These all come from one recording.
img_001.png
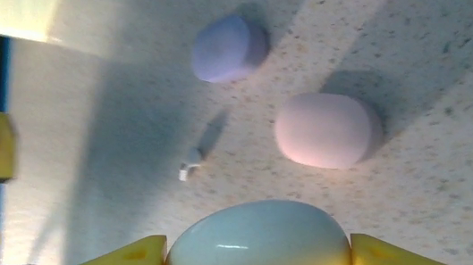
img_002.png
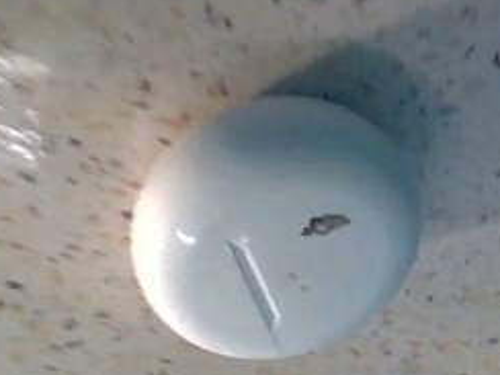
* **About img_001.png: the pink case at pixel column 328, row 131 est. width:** 1.6 inches
